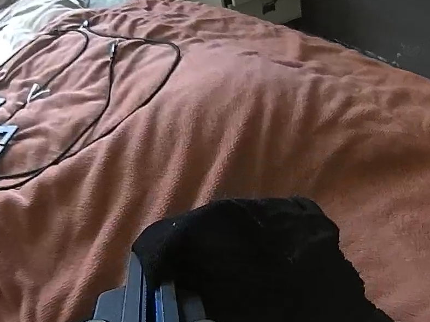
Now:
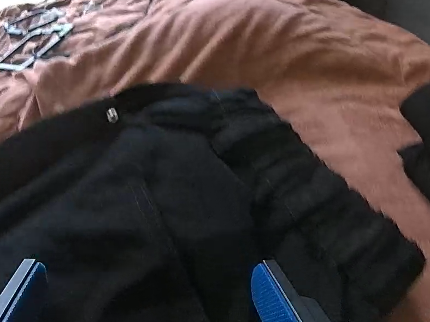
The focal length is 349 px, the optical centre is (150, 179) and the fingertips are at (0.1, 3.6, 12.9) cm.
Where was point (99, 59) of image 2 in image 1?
[61, 192]
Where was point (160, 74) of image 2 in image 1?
[159, 213]
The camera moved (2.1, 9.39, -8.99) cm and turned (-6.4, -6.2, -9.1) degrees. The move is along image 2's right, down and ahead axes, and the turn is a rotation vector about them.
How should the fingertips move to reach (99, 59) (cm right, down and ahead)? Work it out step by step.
Same point in image 1: (61, 192)
Lens distortion: too large to triangulate
Depth ≈ 33.7 cm
Right of the camera ≈ -5.2 cm
Down from the camera ≈ -12.2 cm
From the fingertips = (right, down, depth) - fingertips = (-5.2, -12.2, 33.7) - (0.1, 3.6, 12.9) = (-5.3, -15.8, 20.8) cm
If I closed now, would that point be between the fingertips? no
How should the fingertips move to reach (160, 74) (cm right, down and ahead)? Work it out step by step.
Same point in image 1: (159, 213)
Lens distortion: small
Without the rotation = (159, 213) rotated by (6.4, 6.2, 9.1) degrees = (194, 178)
Disparity in y = 178 - 74 = 104 px
Pixels from centre = 178 - 179 = -1 px
Depth = (focal length × move down - pixels from centre × move ahead) / disparity = (349 × 9.39 - (-1) × (-8.99)) / 104 = (3277.11 - 8.99) / 104 = 3268.12 / 104 = 31.4 cm
Right of the camera ≈ 1.0 cm
Down from the camera ≈ -9.8 cm
From the fingertips = (right, down, depth) - fingertips = (1.0, -9.8, 31.4) - (0.1, 3.6, 12.9) = (0.9, -13.4, 18.5) cm
If I closed now, would that point be between the fingertips? no
